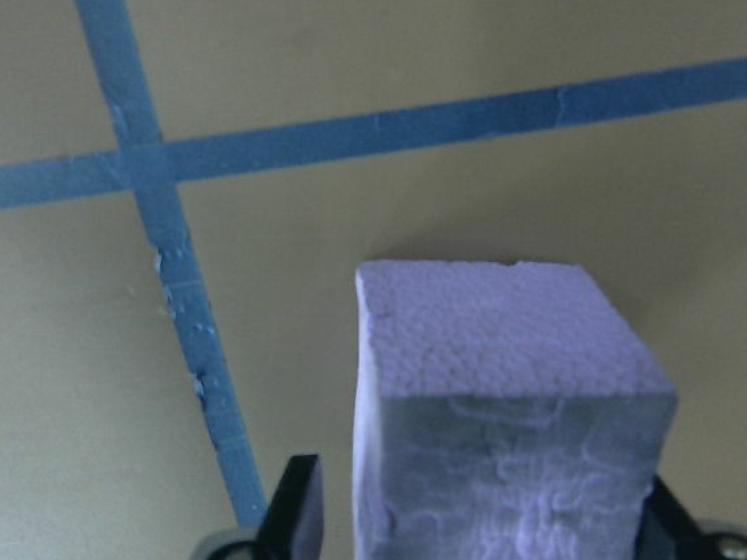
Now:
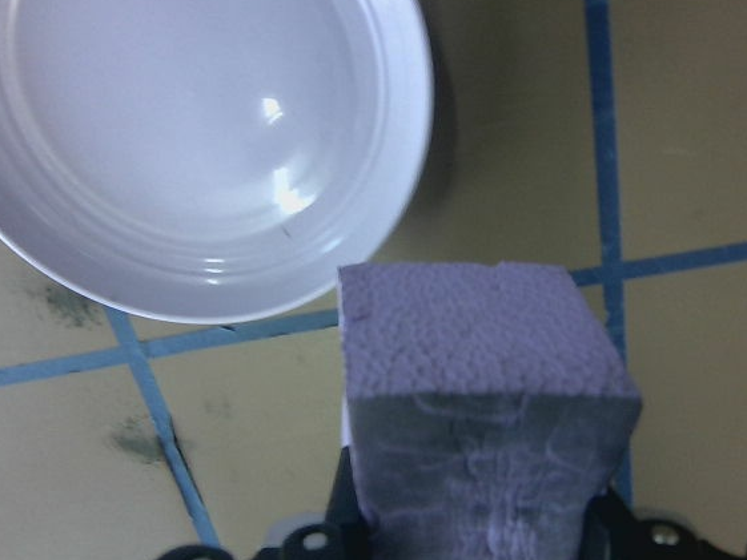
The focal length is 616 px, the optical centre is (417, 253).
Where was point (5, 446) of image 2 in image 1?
out of view
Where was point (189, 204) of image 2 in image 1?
out of view
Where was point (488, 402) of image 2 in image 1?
moved
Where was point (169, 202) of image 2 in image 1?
out of view
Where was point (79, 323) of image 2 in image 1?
out of view
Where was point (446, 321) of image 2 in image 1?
moved
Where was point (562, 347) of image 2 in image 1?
moved
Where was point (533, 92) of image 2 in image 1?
out of view
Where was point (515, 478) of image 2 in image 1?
moved
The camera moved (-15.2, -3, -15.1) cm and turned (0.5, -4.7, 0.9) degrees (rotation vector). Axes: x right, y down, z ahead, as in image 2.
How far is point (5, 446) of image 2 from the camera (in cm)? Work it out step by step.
In image 1: out of view, so can't triangulate
Depth ≈ 32.8 cm
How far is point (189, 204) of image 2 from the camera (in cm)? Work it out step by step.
In image 1: out of view, so can't triangulate
Depth ≈ 27.5 cm
